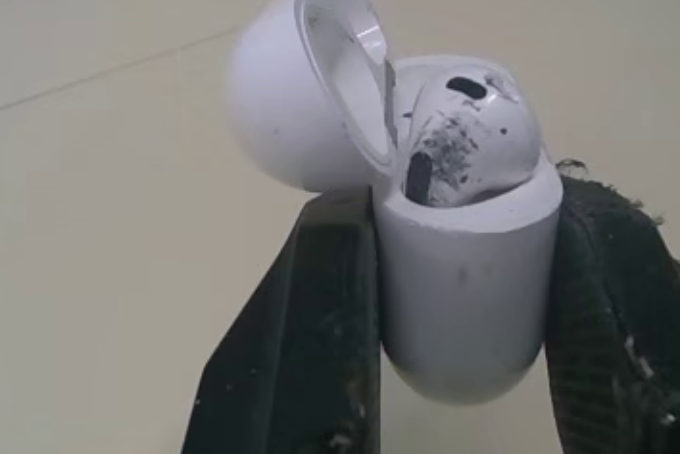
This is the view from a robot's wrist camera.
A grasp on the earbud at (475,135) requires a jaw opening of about 0.5 in.
